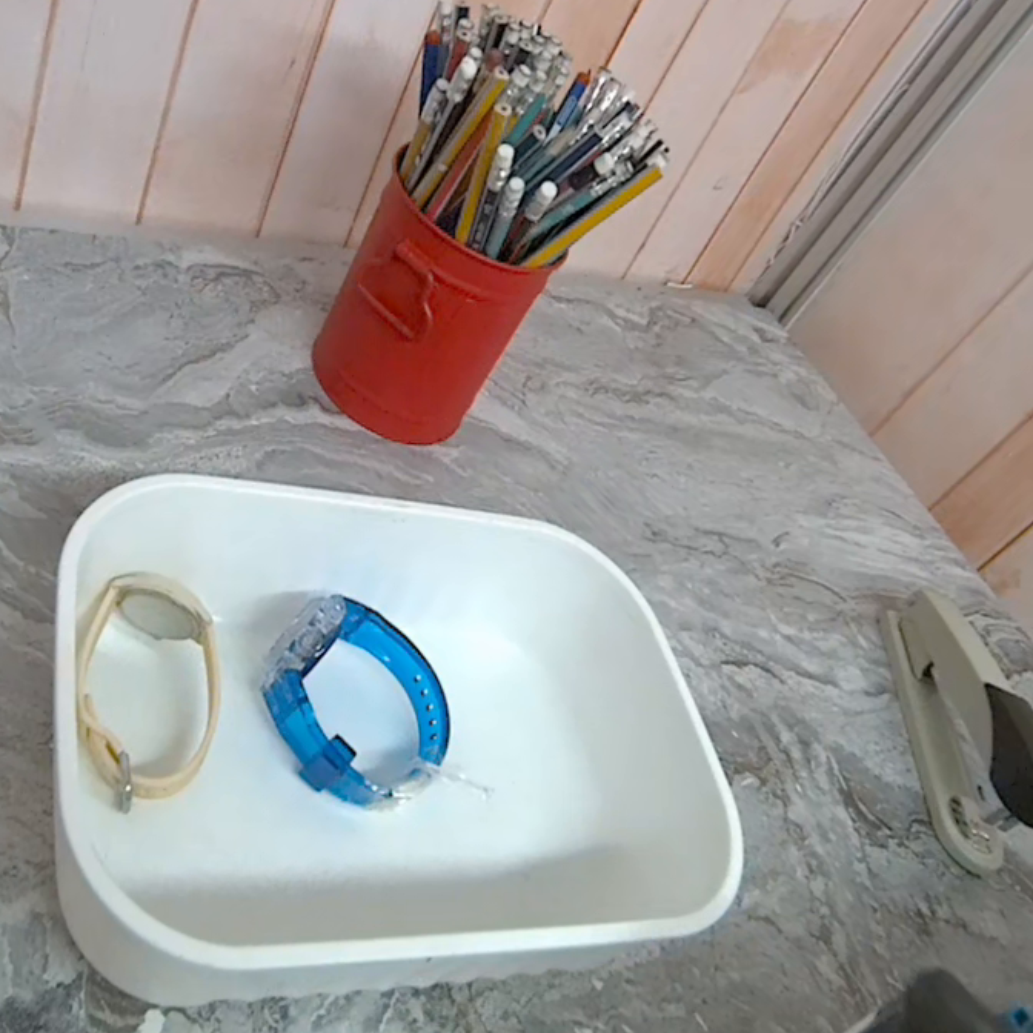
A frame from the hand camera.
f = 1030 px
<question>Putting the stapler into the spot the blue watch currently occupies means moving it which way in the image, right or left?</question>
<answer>Left</answer>
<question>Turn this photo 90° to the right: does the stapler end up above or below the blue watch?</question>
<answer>Below</answer>
